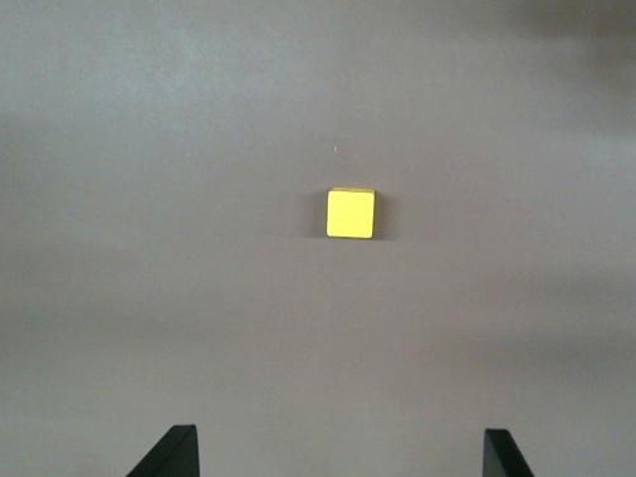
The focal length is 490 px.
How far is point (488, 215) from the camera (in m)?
0.57
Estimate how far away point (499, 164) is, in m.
0.56
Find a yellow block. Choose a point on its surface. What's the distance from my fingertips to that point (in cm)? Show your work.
Where the fingertips would meet: at (345, 441), depth ≈ 16.4 cm
Yellow block: at (351, 205), depth ≈ 52.9 cm
Ahead = object depth - fingertip depth = 52.9 - 16.4 = 36.5 cm
Right of the fingertips ≈ -1.8 cm
Down from the fingertips ≈ -12.3 cm
Straight-line distance = sqrt(ahead^2 + right^2 + down^2) = sqrt(36.5^2 + (-1.8)^2 + (-12.3)^2) = 38.6 cm
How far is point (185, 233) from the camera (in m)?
0.59
